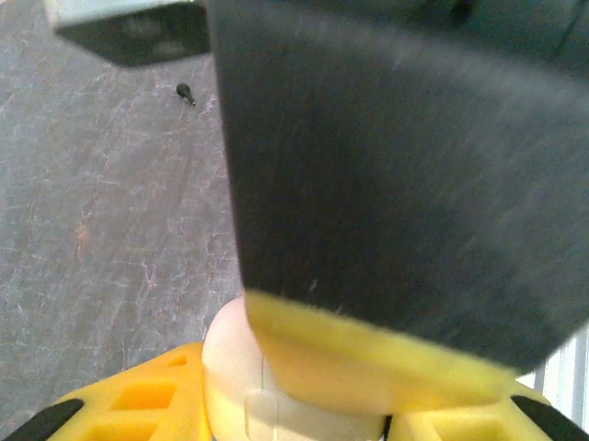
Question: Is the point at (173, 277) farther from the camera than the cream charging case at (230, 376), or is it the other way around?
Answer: The point at (173, 277)

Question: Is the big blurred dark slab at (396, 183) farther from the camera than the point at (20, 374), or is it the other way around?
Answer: The point at (20, 374)

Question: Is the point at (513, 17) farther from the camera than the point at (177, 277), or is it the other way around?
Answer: The point at (177, 277)

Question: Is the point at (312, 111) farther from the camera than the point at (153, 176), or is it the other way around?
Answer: The point at (153, 176)

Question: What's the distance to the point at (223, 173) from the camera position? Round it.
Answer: 39 cm

